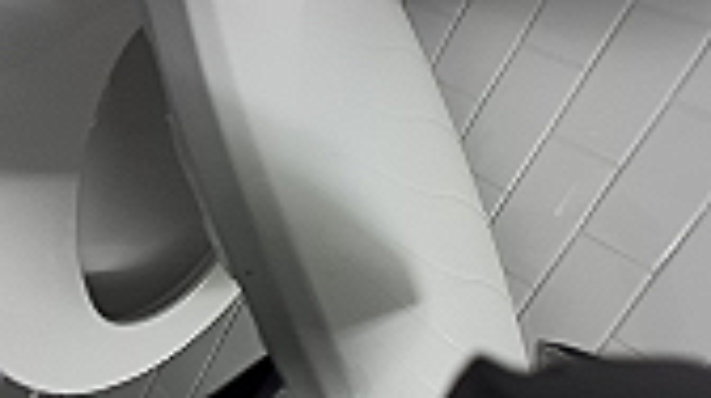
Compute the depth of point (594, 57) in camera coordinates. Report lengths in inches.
It's 14.8 inches away.

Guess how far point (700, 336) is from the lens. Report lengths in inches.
13.7 inches or so.

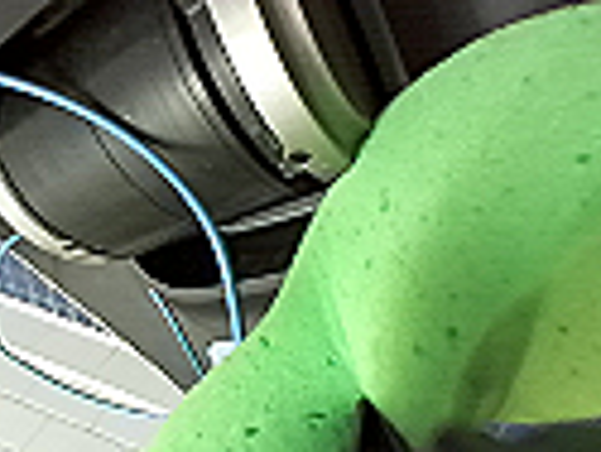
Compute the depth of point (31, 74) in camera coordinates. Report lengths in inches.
It's 6.7 inches away.

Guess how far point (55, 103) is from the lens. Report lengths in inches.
6.8 inches or so.

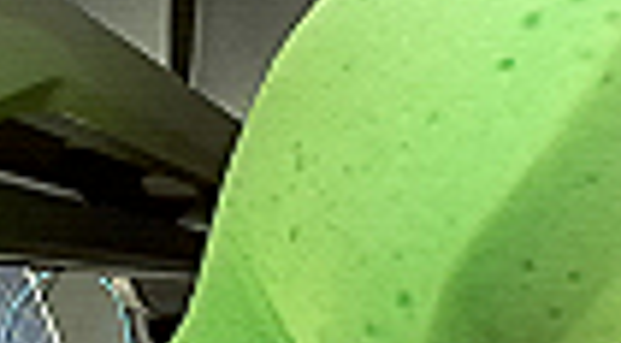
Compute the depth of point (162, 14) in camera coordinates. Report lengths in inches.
It's 18.6 inches away.

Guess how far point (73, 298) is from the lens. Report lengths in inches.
18.6 inches or so.

